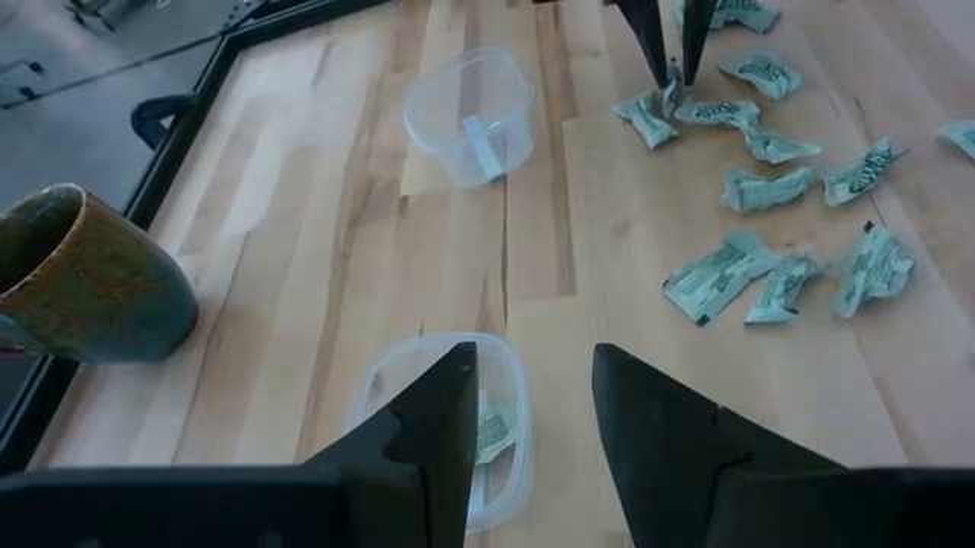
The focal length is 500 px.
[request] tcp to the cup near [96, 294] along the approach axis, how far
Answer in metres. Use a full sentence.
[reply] The gripper's remaining advance to be level with the cup near [96, 294] is 0.178 m.
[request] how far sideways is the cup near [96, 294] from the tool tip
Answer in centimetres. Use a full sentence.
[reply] To line the gripper up with the cup near [96, 294], it needs to move 25.1 cm left.
